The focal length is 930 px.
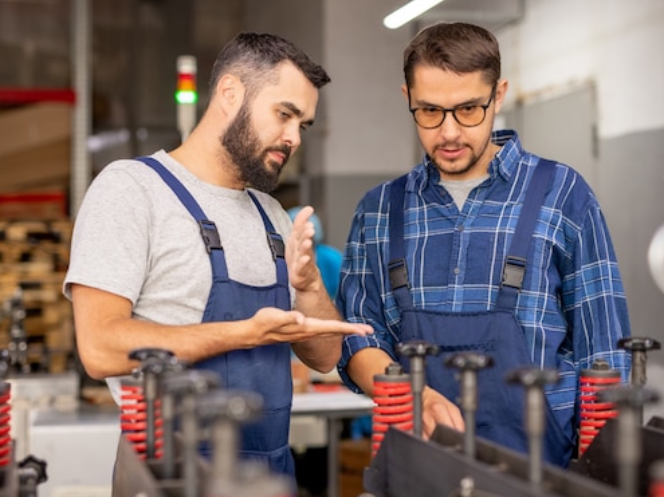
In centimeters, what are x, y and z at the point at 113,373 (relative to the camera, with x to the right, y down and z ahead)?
(-38, 22, 162)

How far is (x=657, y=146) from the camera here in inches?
161

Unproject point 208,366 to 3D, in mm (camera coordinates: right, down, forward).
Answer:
(-222, 213, 1670)

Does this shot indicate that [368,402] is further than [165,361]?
Yes

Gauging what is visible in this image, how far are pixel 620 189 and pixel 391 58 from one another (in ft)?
7.48

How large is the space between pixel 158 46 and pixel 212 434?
22.4 feet

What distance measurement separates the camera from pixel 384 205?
203 cm

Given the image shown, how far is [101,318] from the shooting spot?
5.23 feet

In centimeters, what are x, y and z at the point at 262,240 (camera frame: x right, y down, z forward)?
(-14, -2, 187)

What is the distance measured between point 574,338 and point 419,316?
315mm

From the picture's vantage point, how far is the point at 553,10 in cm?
496

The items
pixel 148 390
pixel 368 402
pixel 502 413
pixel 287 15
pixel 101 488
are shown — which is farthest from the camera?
pixel 287 15

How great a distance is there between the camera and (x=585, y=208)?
1.86m

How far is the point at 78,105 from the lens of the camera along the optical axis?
681 centimetres

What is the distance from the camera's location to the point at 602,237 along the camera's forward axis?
1.85 meters

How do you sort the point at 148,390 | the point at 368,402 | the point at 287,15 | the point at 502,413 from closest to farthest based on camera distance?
the point at 148,390 → the point at 502,413 → the point at 368,402 → the point at 287,15

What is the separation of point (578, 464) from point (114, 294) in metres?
0.82

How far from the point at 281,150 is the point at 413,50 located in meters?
0.35

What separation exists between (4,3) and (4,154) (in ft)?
5.83

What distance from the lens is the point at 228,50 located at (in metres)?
1.93

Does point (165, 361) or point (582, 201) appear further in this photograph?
point (582, 201)

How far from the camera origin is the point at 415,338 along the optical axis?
1.82 m

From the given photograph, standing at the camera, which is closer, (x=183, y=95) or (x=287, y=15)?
(x=183, y=95)
